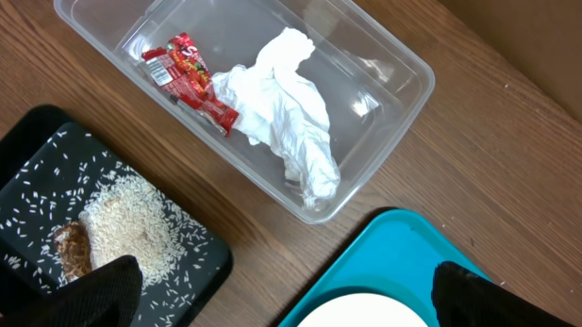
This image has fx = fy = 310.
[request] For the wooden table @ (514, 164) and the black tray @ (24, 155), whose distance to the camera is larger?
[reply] wooden table
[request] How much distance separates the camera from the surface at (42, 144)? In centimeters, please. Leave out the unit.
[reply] 34.7
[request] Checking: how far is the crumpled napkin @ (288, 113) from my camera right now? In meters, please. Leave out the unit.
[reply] 0.321
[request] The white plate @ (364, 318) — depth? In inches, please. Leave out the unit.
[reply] 14.1
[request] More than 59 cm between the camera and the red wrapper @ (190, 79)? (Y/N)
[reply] N
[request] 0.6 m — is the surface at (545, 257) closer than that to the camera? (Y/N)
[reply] Y
